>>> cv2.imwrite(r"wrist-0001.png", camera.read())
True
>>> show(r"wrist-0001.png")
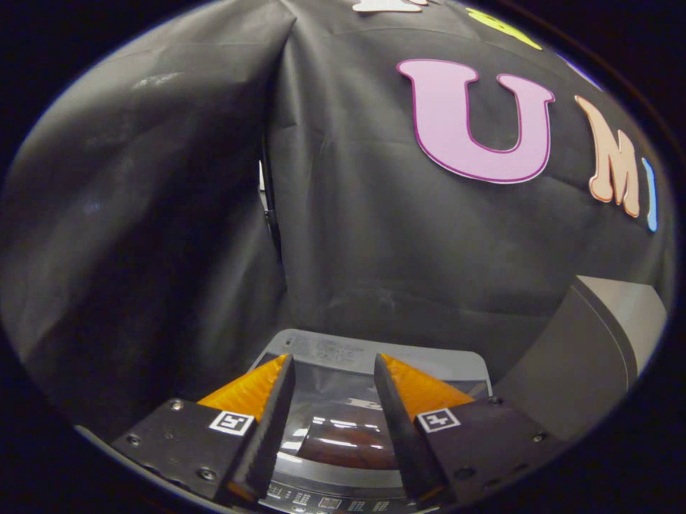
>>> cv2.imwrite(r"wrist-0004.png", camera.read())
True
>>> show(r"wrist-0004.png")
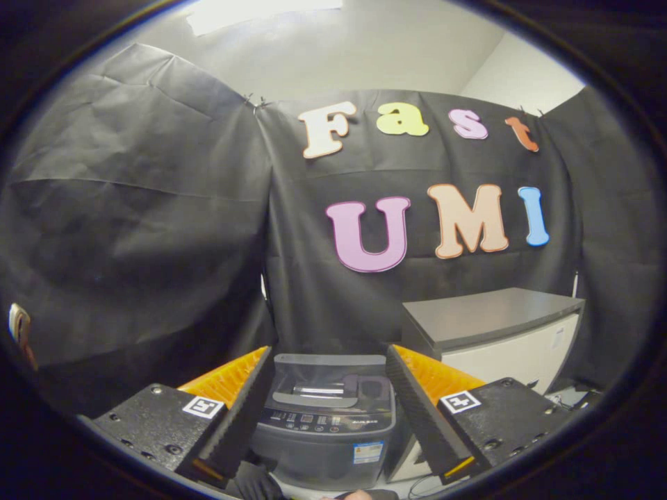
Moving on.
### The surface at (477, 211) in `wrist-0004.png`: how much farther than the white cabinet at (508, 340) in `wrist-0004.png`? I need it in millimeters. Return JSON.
{"answer_mm": 470}

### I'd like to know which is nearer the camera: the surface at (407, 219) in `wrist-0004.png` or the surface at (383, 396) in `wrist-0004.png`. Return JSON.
{"answer": "surface at (383, 396) in `wrist-0004.png`"}

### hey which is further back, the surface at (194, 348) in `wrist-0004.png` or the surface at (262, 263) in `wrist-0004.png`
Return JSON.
{"answer": "surface at (262, 263) in `wrist-0004.png`"}

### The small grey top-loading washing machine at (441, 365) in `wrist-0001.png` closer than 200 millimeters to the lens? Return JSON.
{"answer": false}

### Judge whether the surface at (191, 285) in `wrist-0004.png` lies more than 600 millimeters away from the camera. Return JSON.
{"answer": false}

